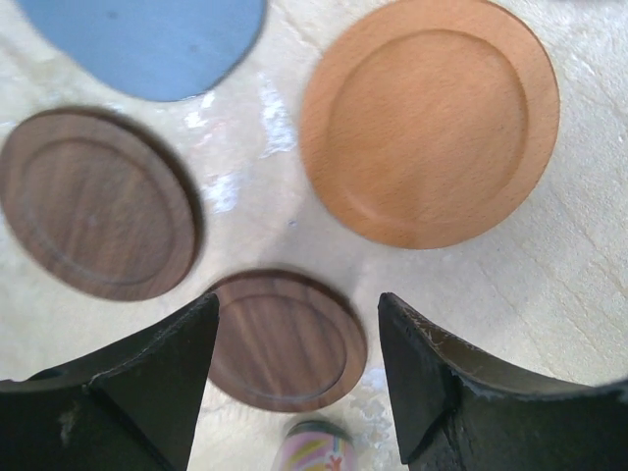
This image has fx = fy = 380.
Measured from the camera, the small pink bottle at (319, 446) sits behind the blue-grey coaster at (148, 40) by 6.9 centimeters.
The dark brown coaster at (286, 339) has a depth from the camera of 18.6 centimeters.
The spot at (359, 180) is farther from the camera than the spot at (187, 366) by 3.5 centimeters.
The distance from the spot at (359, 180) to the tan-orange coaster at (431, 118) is 3.4 centimeters.
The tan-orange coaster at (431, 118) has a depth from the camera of 13.4 centimeters.
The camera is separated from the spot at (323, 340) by 18.4 centimeters.
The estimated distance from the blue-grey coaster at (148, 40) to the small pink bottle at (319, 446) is 20.4 centimeters.
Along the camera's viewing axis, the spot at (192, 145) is 15.2 centimeters out.
